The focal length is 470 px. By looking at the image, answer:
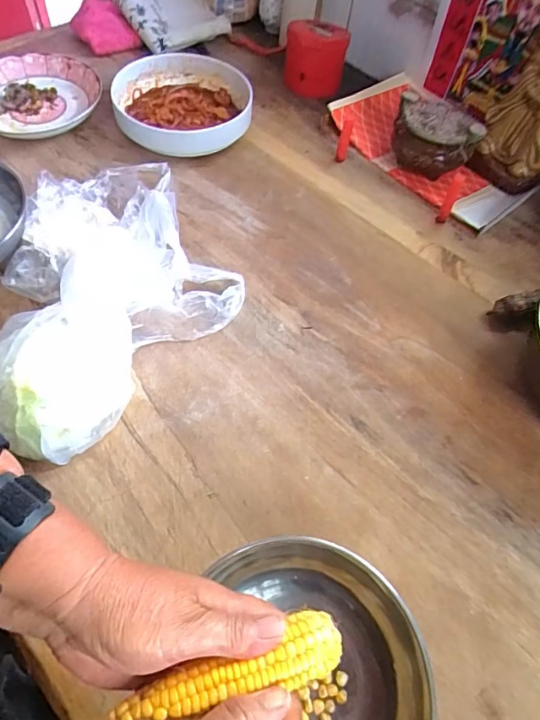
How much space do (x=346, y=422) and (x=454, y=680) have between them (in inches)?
9.26

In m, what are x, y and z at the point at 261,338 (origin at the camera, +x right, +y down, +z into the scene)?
(-0.010, -0.025, 0.539)

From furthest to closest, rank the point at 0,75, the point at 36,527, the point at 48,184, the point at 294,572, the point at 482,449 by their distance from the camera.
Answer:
the point at 0,75
the point at 48,184
the point at 482,449
the point at 294,572
the point at 36,527

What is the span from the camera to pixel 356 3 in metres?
0.836

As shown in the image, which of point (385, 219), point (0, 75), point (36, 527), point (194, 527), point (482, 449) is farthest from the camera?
point (0, 75)

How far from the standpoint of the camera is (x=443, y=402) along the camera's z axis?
0.513 metres

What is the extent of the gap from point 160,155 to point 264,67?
1.054 ft

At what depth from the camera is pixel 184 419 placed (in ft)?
1.596

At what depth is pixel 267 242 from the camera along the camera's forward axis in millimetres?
616

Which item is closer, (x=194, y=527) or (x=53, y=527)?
(x=53, y=527)

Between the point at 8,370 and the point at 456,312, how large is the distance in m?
0.497

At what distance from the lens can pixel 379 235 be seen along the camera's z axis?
0.643 meters

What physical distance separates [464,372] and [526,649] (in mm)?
270

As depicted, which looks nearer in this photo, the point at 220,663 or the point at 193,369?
the point at 220,663

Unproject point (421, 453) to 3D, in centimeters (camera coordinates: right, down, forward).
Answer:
(15.3, 9.5, 47.9)

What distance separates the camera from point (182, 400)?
0.497 m

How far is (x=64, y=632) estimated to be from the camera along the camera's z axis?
0.258 m

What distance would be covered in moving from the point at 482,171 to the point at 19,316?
667 mm

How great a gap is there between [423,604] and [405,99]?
0.651m

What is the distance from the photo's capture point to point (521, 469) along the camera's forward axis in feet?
1.581

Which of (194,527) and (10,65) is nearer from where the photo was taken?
(194,527)

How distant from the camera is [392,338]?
0.553m

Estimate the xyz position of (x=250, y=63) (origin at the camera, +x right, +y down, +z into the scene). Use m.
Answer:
(-0.035, -0.540, 0.860)
